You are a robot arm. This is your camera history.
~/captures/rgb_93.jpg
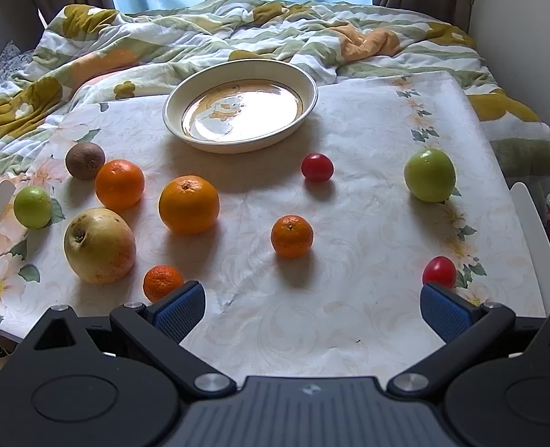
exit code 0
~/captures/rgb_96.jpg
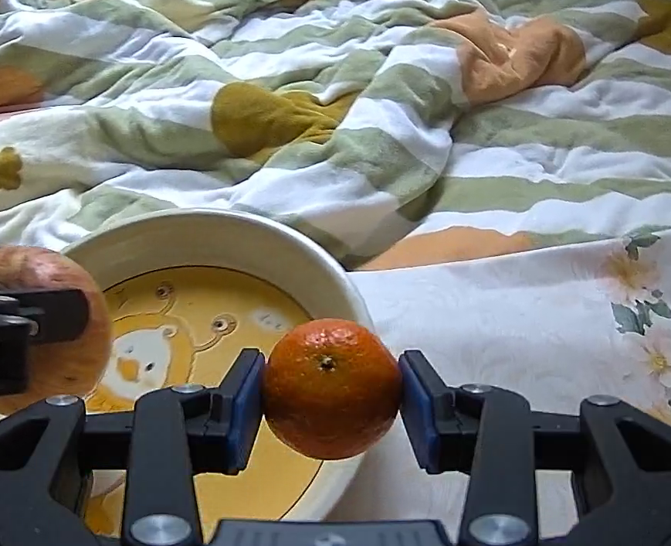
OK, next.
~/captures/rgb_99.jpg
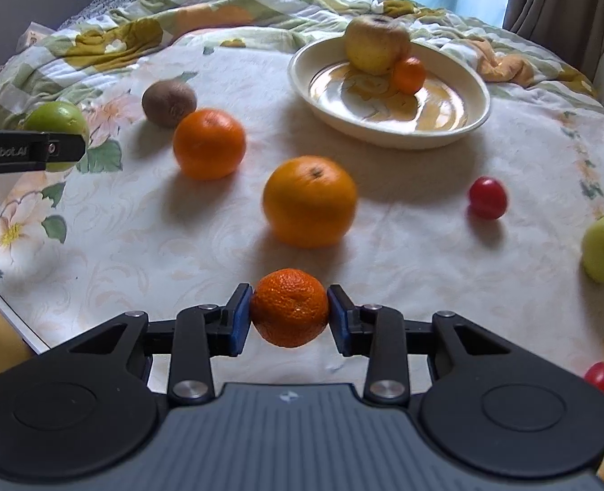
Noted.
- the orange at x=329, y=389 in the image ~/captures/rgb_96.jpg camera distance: 12.2 centimeters
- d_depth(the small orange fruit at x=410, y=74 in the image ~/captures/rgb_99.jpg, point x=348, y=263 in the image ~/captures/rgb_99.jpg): 6.9 centimeters
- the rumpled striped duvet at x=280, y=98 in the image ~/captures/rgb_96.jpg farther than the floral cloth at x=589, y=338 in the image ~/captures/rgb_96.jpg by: 39.1 centimeters
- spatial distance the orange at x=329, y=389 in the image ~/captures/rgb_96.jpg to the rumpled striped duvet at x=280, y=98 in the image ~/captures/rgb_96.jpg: 58.3 centimeters
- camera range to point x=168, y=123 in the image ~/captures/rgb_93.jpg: 37.9 centimeters
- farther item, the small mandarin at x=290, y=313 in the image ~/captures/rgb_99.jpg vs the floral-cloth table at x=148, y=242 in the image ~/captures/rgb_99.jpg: The floral-cloth table
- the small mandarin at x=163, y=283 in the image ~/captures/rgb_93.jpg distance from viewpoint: 26.3 centimeters
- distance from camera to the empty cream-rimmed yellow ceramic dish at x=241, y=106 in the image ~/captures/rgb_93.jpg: 43.2 centimeters
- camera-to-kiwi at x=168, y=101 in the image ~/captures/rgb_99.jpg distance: 26.1 centimeters
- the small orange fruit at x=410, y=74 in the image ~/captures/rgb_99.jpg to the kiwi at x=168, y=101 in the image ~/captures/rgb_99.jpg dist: 22.7 centimeters
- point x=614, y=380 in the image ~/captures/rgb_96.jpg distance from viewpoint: 24.6 centimeters
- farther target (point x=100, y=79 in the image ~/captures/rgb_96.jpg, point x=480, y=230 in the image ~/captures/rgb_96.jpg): Point x=100, y=79 in the image ~/captures/rgb_96.jpg
